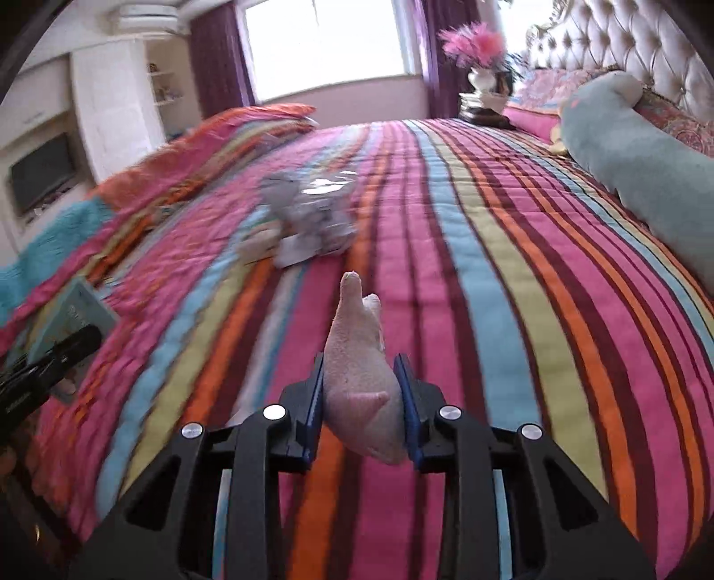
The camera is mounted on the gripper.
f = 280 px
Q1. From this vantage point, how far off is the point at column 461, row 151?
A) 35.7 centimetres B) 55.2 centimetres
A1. B)

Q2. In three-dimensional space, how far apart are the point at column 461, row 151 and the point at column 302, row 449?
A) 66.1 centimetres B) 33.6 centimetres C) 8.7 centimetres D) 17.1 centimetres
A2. A)

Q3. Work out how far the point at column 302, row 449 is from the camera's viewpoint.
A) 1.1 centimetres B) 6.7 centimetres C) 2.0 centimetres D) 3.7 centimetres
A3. B)

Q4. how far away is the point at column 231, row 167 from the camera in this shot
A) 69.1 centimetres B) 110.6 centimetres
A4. A)

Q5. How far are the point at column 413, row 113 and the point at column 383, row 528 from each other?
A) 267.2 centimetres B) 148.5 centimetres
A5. A)

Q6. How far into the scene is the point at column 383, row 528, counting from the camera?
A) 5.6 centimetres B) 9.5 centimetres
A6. B)

